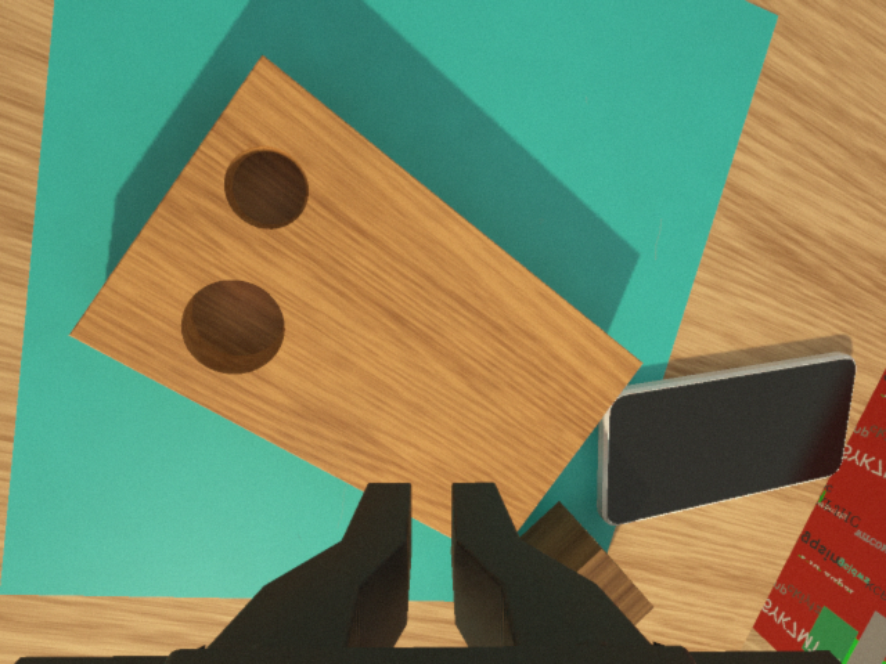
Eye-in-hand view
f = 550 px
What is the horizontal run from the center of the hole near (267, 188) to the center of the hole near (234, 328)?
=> 5.0 cm
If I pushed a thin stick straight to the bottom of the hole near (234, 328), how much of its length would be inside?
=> 2.4 cm
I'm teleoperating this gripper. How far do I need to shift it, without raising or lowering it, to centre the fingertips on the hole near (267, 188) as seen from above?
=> 7.4 cm
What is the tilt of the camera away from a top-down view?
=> 21 deg
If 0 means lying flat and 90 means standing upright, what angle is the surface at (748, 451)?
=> 0 deg
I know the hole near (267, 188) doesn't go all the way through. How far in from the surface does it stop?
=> 2.9 cm
